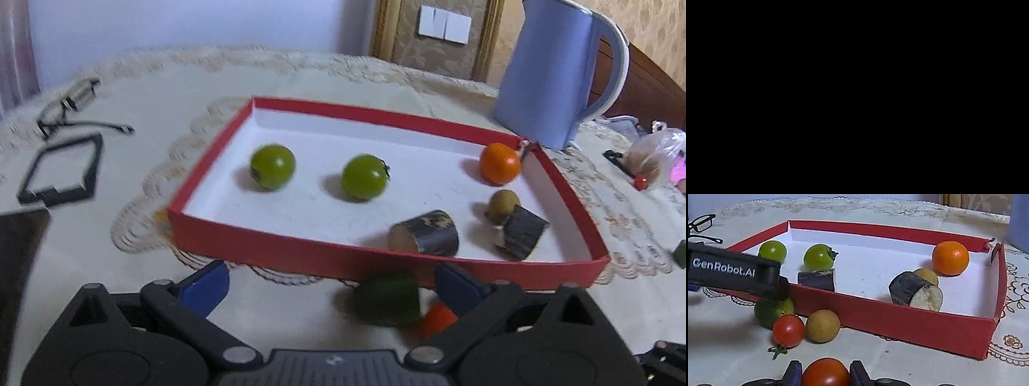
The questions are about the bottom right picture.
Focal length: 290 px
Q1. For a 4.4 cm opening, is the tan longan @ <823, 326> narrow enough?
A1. yes

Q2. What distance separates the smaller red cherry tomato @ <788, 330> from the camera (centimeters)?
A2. 21.1 cm

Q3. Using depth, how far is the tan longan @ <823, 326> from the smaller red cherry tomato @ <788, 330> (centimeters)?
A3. 2.6 cm

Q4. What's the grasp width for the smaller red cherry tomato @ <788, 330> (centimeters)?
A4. 2.5 cm

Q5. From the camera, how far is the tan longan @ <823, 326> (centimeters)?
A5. 21.4 cm

